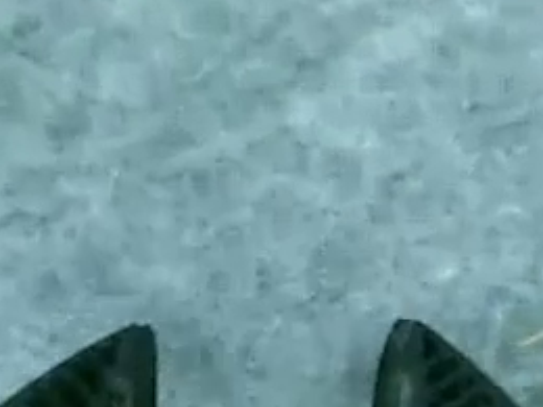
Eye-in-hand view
Question: I'm checking: the point at (422, 243) further than 10 inches from the camera? Reply YES or NO.
Answer: NO

Question: Guess how far the point at (230, 284) is from the lens. No need to be exact.
Answer: 7 inches

Question: Tell me the distance from the viewpoint to the point at (195, 337). No need to be exact.
Answer: 7 inches

Question: What's the depth to the point at (541, 259)? No need to be exact.
Answer: 7 inches

